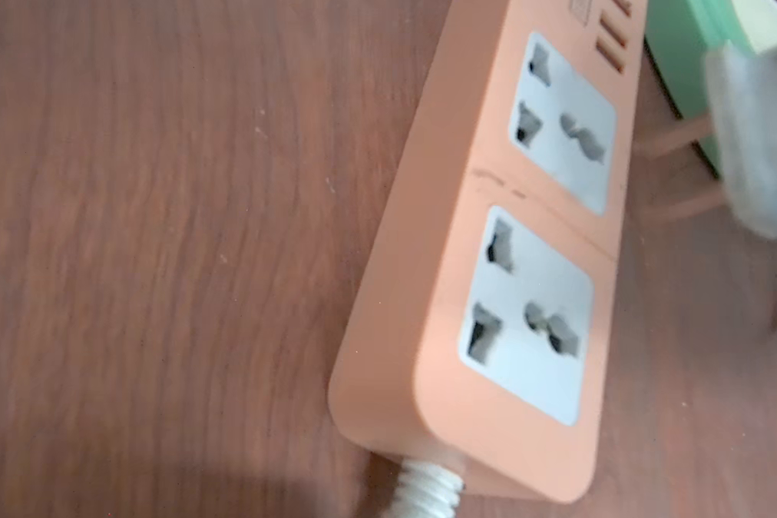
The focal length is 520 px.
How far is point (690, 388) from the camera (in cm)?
18.0
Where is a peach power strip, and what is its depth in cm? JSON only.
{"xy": [469, 366], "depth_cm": 9.1}
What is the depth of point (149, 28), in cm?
10.4
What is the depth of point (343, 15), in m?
0.131
